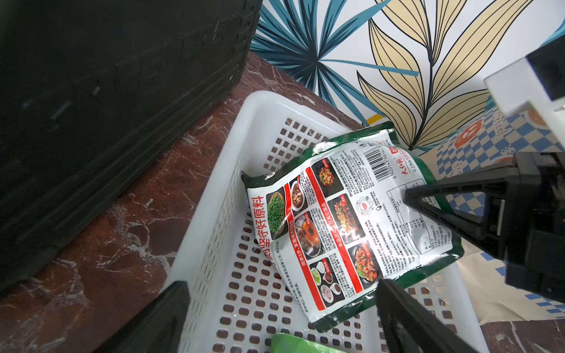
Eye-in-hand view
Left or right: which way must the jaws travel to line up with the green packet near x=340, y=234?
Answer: right
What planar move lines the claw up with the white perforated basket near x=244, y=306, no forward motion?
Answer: left: 38 millimeters, then down: 111 millimeters
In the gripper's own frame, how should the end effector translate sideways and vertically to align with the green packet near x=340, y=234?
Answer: right: 61 millimeters, then down: 57 millimeters
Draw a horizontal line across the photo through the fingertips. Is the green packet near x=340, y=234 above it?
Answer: yes
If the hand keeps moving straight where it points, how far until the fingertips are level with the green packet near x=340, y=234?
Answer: approx. 96 millimeters
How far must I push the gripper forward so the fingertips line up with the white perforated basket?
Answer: approx. 58 millimeters
